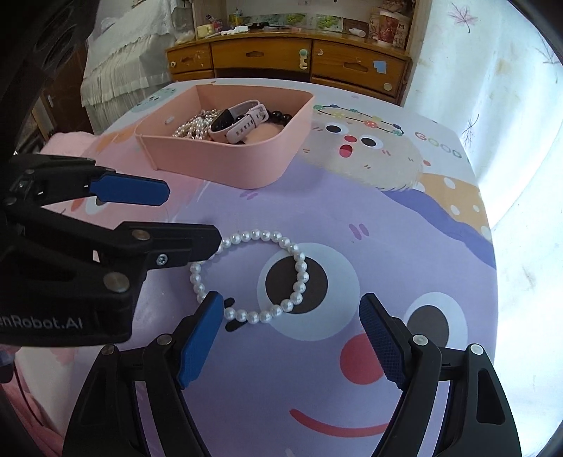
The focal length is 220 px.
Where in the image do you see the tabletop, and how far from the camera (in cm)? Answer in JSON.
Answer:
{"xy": [405, 239], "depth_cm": 15.8}

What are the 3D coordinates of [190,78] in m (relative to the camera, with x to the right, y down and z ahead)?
(-0.538, -0.879, 0.818)

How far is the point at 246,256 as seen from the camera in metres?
0.149

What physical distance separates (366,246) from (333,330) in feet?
0.217

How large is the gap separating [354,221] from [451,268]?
3.79 inches

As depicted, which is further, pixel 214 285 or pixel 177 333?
pixel 214 285

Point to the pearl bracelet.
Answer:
[248,278]

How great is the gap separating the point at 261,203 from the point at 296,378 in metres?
0.132

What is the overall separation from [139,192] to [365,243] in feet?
0.547

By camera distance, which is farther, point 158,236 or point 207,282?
point 207,282

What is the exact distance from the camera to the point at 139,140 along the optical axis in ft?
0.536

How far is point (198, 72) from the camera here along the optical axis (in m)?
0.780

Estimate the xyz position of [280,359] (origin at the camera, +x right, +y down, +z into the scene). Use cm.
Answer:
(-0.6, 7.0, 11.6)

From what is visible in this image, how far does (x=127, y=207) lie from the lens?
0.567ft

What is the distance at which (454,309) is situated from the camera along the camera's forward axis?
0.127 meters

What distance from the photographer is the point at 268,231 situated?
159 mm

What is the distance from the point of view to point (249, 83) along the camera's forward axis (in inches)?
12.99

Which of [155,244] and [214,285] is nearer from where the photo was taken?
[155,244]

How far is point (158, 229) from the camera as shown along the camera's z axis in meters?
0.073
